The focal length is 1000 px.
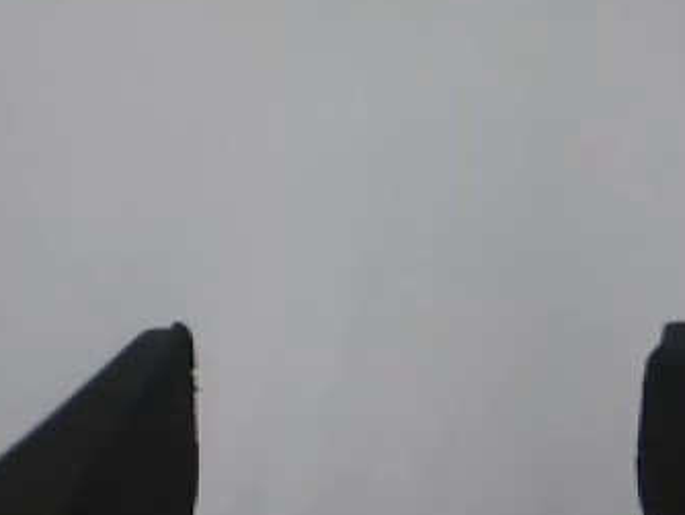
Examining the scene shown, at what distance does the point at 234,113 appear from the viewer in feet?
1.423

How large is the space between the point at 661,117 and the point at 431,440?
17.7 centimetres

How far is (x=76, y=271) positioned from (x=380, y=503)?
0.145 metres

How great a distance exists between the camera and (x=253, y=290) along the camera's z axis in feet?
1.272

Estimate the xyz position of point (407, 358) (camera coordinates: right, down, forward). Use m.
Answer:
(0.024, 0.036, 0.370)

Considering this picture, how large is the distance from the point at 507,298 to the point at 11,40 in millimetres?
252

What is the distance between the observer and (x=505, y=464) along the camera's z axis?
34.8 centimetres

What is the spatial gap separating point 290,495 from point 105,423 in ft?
0.849

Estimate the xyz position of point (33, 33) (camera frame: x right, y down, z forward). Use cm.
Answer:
(-13.9, -10.2, 46.1)

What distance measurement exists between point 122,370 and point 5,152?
0.345m

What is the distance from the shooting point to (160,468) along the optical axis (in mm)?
105

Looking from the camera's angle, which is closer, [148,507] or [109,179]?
[148,507]

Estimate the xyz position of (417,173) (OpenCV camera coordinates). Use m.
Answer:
(0.031, -0.035, 0.414)

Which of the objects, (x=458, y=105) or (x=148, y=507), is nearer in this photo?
(x=148, y=507)

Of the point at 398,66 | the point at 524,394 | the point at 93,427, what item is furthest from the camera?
the point at 398,66

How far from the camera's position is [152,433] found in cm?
10.3

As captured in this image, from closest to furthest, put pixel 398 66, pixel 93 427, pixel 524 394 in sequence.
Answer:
1. pixel 93 427
2. pixel 524 394
3. pixel 398 66

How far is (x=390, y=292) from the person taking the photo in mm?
385

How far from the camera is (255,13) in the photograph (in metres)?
0.465

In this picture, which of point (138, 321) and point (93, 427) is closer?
point (93, 427)

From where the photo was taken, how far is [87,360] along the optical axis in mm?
375

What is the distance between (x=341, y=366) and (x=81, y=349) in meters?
0.094

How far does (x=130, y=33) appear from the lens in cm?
46.0
